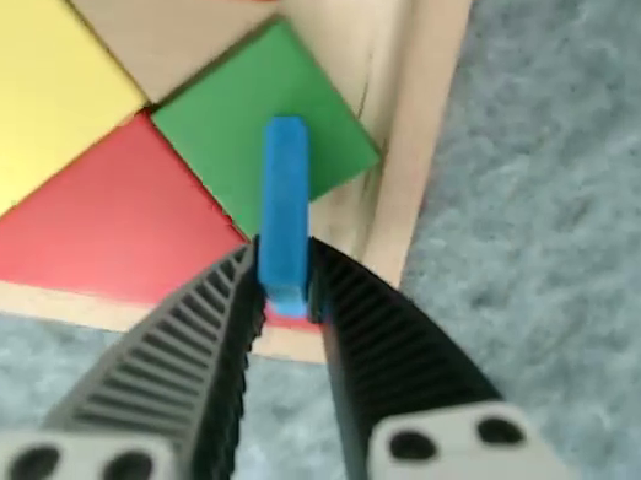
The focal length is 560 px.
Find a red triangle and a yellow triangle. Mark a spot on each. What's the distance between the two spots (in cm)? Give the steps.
Red triangle: at (124, 225), depth ~ 12.8 cm
Yellow triangle: at (31, 90), depth ~ 11.6 cm
Offset in the image plane ~ 3.3 cm
Depth offset = 12.8 - 11.6 = 1.2 cm
Straight-line distance = sqrt(offset in the image plane**2 + depth offset**2) = sqrt(3.3**2 + 1.2**2) = 3.5 cm
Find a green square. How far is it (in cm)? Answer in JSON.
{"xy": [214, 123], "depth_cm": 11.4}
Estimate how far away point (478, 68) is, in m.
0.116
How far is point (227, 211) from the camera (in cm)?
12.3
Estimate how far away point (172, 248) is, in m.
0.130
